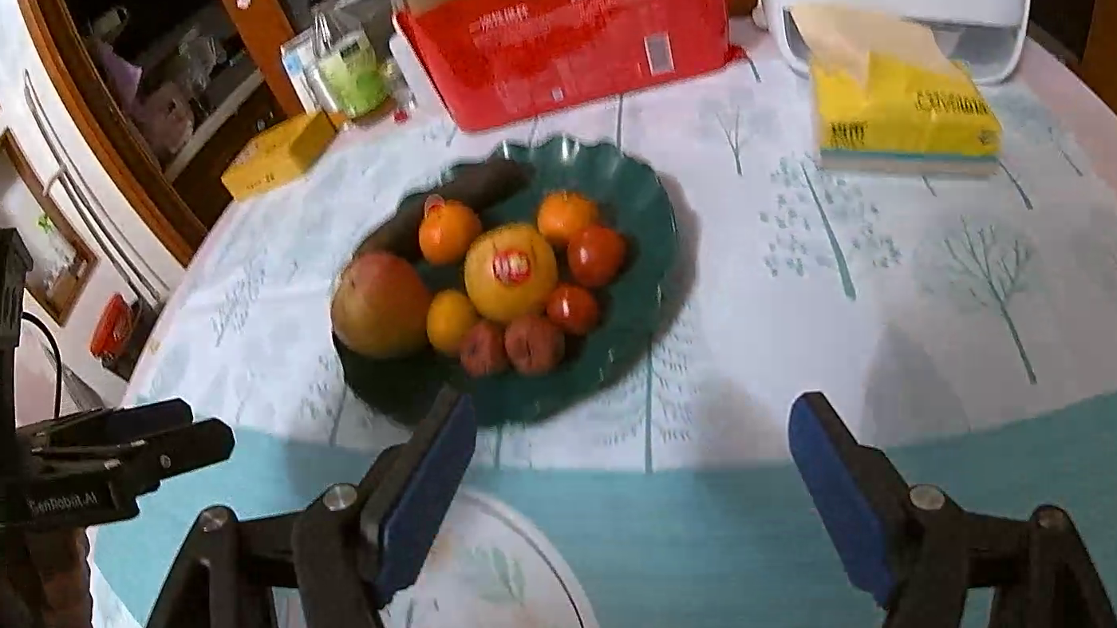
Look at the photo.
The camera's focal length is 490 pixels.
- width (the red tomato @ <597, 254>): 3.6 cm
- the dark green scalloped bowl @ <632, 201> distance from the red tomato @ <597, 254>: 6.2 cm
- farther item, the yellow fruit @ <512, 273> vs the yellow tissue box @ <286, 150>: the yellow tissue box
